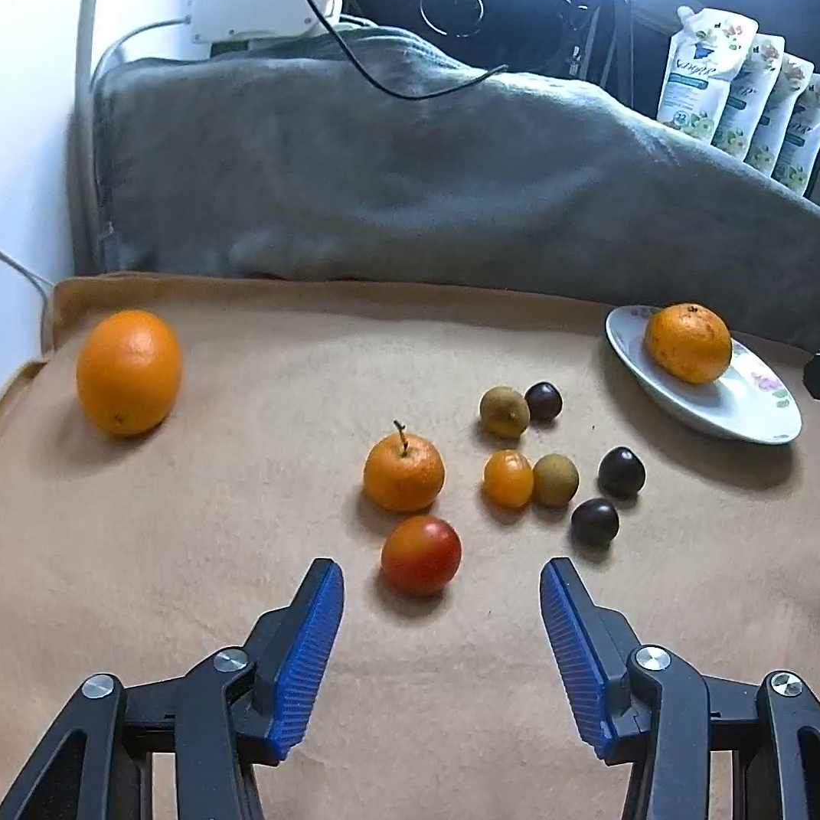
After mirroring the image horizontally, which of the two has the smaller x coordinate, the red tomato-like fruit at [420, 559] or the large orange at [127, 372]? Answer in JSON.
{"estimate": "the red tomato-like fruit"}
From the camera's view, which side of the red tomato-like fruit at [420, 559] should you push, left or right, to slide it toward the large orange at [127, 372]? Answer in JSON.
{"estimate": "right"}
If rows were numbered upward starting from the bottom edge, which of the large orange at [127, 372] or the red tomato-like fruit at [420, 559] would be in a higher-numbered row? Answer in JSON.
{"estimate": "the large orange"}
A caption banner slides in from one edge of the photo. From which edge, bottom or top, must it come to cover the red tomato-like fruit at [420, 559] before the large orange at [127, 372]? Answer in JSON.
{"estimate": "bottom"}
